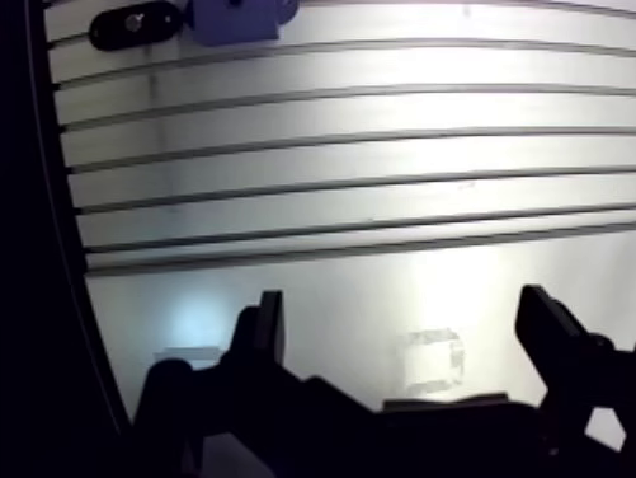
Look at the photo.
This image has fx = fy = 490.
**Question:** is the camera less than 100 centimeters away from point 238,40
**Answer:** Yes.

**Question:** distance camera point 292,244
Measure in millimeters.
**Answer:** 553 millimeters.

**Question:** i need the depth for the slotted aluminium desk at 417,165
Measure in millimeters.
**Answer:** 527 millimeters.

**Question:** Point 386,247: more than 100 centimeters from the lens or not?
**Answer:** No.

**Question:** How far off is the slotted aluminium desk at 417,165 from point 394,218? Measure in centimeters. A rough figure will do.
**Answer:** 6 centimeters.

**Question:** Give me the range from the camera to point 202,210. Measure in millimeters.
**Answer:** 535 millimeters.

